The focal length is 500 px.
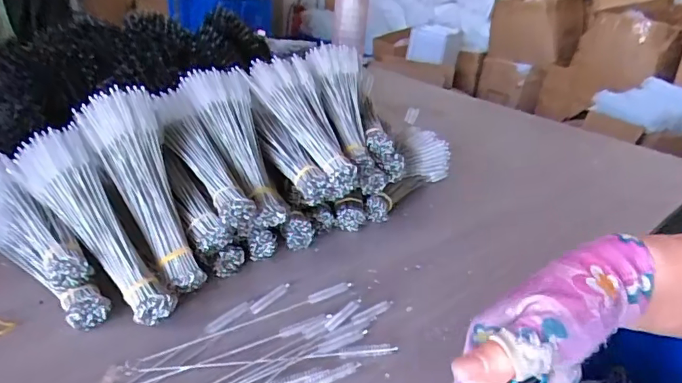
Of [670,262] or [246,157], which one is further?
[246,157]

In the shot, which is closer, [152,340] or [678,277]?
[678,277]

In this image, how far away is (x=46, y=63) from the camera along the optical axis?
754 millimetres

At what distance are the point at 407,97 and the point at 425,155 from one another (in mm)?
571

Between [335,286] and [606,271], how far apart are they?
1.015ft

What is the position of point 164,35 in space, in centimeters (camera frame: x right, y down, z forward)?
(-32.2, -28.3, 90.1)

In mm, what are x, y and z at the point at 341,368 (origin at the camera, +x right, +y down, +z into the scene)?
(1, 156, 438)

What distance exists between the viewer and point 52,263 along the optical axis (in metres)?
0.457

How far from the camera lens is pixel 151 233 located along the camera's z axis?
20.12 inches

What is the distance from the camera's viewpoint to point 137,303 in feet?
1.487

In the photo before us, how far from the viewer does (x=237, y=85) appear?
672 mm

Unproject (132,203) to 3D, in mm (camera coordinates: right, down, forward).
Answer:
(-220, 13, 524)

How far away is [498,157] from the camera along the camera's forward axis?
1.091 metres

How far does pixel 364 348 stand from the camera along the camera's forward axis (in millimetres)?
463

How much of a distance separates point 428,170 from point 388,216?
14.2 cm

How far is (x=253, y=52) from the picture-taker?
1038 mm

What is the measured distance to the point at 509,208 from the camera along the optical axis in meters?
0.834

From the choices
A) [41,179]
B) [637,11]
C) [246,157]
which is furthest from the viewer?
[637,11]

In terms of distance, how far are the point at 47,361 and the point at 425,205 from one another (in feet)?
1.745

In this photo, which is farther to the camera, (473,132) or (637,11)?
(637,11)

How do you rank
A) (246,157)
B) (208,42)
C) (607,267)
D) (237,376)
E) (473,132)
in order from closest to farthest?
(607,267), (237,376), (246,157), (208,42), (473,132)

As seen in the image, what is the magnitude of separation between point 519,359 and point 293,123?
479 millimetres

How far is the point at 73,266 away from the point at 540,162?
90.0 centimetres
